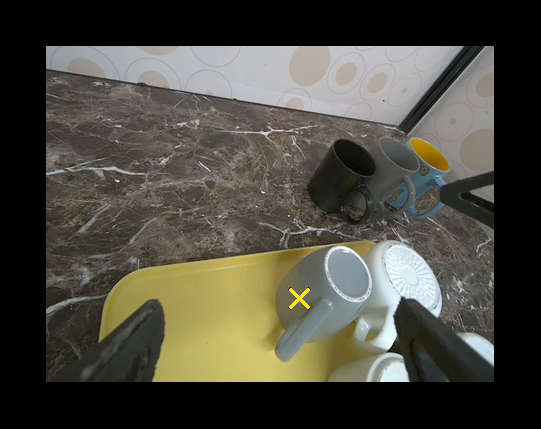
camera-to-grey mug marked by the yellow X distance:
24.3 cm.
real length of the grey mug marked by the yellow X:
11.8 cm.
